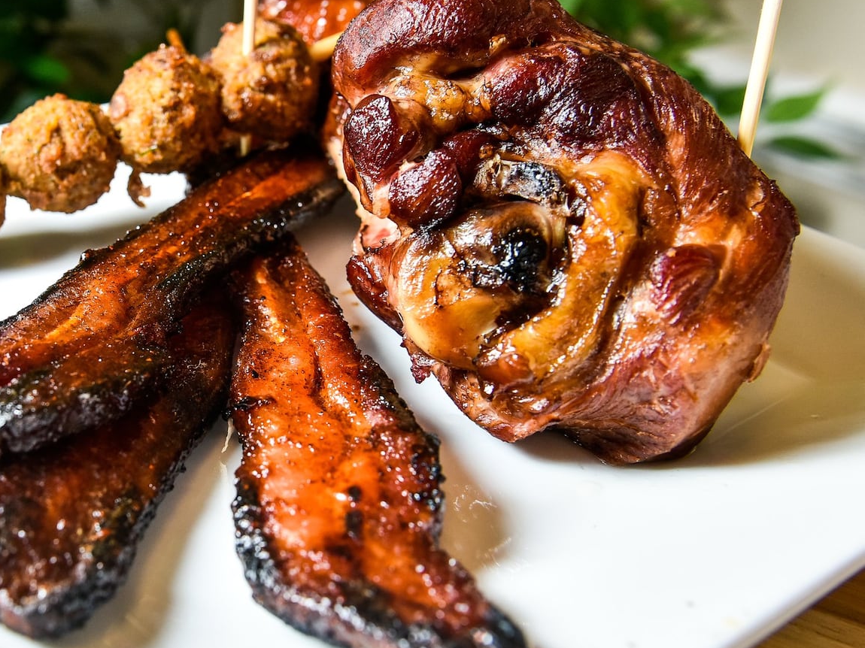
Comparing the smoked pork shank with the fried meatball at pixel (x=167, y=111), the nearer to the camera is the smoked pork shank.
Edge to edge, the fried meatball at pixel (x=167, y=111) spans 3 cm.
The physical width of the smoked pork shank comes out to 12 cm.
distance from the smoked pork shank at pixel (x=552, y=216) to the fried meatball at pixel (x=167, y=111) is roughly 13 cm
